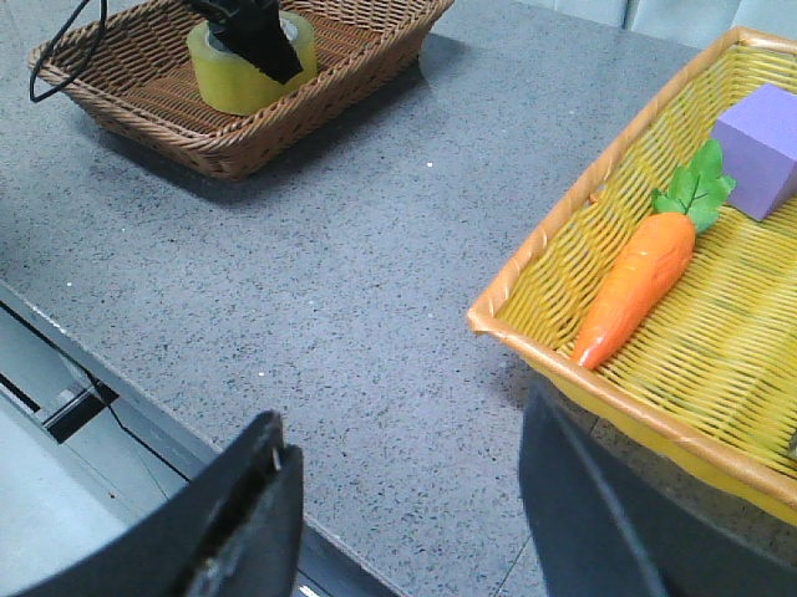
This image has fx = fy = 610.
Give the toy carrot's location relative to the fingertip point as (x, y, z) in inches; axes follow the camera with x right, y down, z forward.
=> [6.2, -2.0, 10.3]
